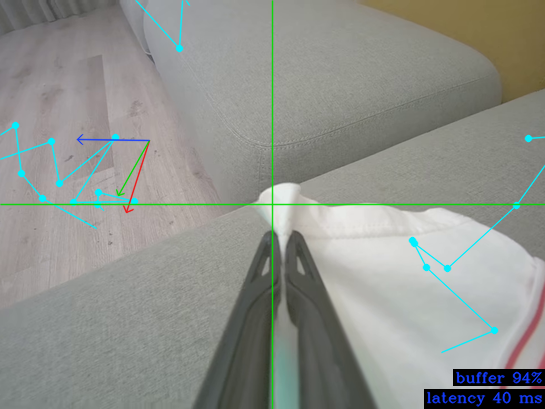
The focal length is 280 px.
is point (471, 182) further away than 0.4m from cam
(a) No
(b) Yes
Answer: a
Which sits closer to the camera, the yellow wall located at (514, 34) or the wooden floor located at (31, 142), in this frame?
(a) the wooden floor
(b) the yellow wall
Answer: b
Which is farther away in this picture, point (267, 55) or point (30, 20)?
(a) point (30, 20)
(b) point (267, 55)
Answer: a
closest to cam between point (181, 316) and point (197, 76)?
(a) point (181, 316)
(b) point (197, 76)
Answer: a
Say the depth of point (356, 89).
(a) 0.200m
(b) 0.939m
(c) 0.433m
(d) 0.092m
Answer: c
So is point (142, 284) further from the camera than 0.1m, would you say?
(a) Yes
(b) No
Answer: a
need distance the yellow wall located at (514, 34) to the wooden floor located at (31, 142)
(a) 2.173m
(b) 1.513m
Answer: b
